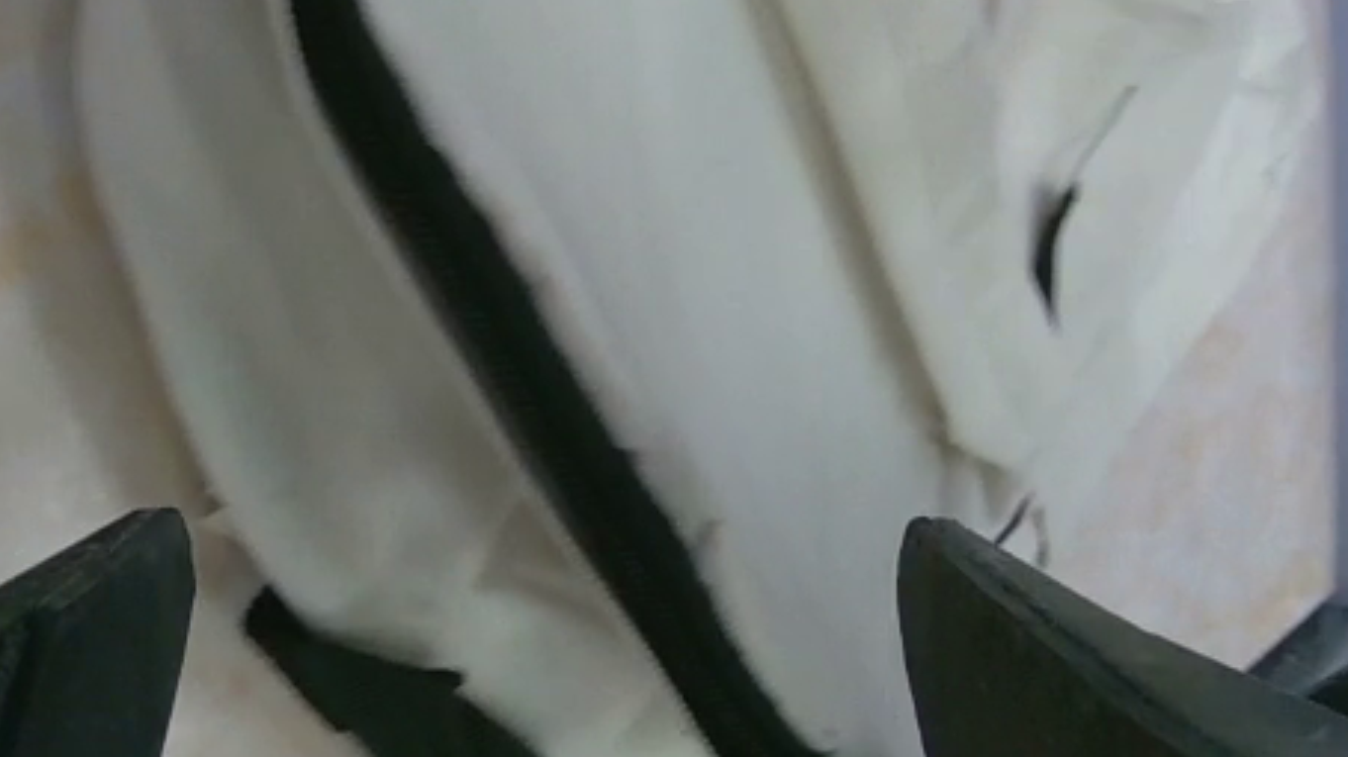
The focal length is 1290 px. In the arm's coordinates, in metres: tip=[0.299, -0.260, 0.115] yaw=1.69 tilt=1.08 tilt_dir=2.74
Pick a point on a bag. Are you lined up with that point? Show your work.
Bag: at (740, 179)
Going straight down, the gripper lands at: (148, 499)
Gap right in the picture ≈ 0.153 m
Gap up in the picture ≈ 0.071 m
Picture right, in the arm's axes = (cos(yaw), sin(yaw)) = (cos(1.69), sin(1.69)) = (-0.119, 0.993)
Picture up, in the arm's axes = (-sin(yaw), cos(yaw)) = (-0.993, -0.119)
Move = gap right * picture right + gap up * picture up = 0.153 * (-0.119, 0.993) + 0.071 * (-0.993, -0.119) = (-0.089, 0.143) m
Goal = tip + move = (0.299, -0.260) + (-0.089, 0.143) = (0.210, -0.117) m
Length of the move = sqrt((-0.089)^2 + 0.143^2) = 0.168 m
Lined up (within 0.02 m)? 0.168 >= 0.02, so no
